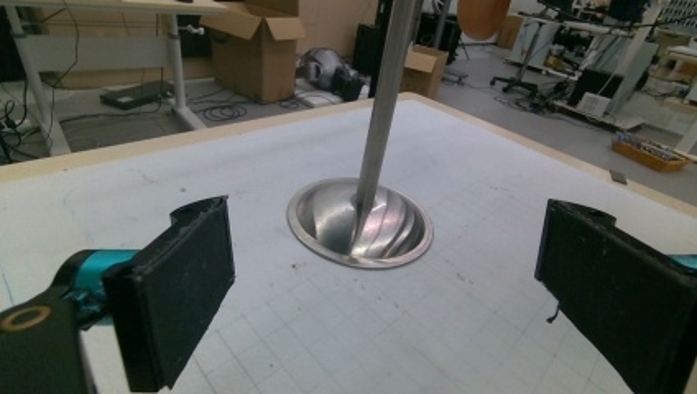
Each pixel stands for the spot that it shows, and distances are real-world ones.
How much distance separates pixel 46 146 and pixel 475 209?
178.2 centimetres

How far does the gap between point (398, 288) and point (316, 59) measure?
2.62 metres

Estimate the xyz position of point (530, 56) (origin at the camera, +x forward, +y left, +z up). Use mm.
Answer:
(4062, -2078, 1613)

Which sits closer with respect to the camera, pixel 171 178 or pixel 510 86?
pixel 171 178

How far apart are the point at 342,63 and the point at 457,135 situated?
227.6 cm

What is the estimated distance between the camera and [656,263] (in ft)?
0.20

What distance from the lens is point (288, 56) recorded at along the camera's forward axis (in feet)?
7.67

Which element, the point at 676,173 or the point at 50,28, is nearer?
the point at 50,28

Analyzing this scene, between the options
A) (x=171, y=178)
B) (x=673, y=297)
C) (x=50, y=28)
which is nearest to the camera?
(x=673, y=297)

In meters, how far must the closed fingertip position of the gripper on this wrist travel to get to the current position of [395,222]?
0.26

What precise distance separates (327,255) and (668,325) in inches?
10.49

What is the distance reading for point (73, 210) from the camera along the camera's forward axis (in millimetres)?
317

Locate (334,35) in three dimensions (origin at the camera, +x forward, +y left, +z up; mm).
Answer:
(3189, 128, 1453)

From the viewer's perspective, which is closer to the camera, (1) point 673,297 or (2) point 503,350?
(1) point 673,297

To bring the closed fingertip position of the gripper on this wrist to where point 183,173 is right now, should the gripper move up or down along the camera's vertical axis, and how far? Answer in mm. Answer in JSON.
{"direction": "up", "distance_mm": 34}

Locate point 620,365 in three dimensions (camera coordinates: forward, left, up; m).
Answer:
(0.068, -0.052, -0.033)

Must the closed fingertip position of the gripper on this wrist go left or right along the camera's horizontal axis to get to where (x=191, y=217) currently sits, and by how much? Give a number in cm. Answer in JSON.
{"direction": "left", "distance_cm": 4.3}

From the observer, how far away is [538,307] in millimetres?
304

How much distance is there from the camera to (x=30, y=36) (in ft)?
4.89

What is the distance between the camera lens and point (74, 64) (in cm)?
163.8

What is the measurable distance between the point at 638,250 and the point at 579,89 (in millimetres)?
3948

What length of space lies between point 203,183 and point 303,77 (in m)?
2.56

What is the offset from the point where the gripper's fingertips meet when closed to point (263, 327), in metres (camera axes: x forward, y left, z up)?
(0.133, 0.068, -0.083)

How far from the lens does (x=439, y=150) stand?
56.4cm

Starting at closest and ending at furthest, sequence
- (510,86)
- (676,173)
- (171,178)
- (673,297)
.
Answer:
(673,297) < (171,178) < (676,173) < (510,86)

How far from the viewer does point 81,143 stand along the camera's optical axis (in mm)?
1632

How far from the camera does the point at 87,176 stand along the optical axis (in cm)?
36.4
